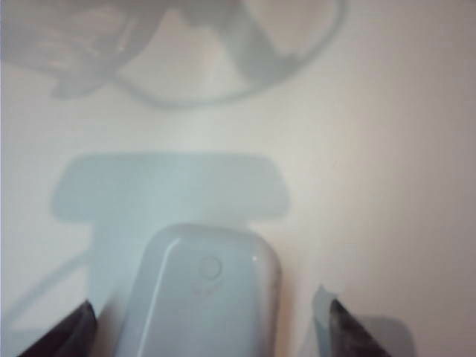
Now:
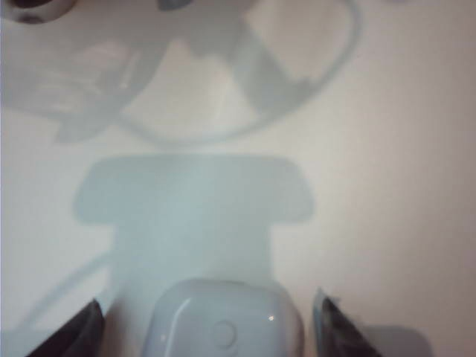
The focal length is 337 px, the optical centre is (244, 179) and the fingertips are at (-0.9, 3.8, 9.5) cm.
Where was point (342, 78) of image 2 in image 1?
[326, 58]
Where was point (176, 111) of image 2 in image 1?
[170, 76]
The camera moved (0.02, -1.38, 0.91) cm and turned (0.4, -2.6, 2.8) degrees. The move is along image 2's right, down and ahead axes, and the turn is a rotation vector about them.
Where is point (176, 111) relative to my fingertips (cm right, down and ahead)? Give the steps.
Match in image 1: (170, 76)
Lens distortion: small
With the camera's turn undone = (170, 76) rotated by (-0.4, 2.6, -2.8) degrees = (181, 83)
Parallax in y = 83 - 111 = -28 px
Pixels from centre = 83 - 179 = -96 px
Depth = (focal length * move down - pixels from centre * move ahead) / parallax = (337 * (-1.38) - (-96) * 0.91) / (-28) = (-465.06 - (-87.36)) / (-28) = -377.7 / (-28) = 13.5 cm
Right of the camera = (x - centre x) * depth / focal length = (176 - 244) * 13.5 / 337 = -2.7 cm
Down from the camera = (y - centre y) * depth / focal length = (111 - 179) * 13.5 / 337 = -2.7 cm
Offset = (right, down, depth) - fingertips = (-2.7, -2.7, 13.5) - (-0.9, 3.8, 9.5) = (-1.8, -6.5, 4.0) cm
Is that point where the fingertips would close? no
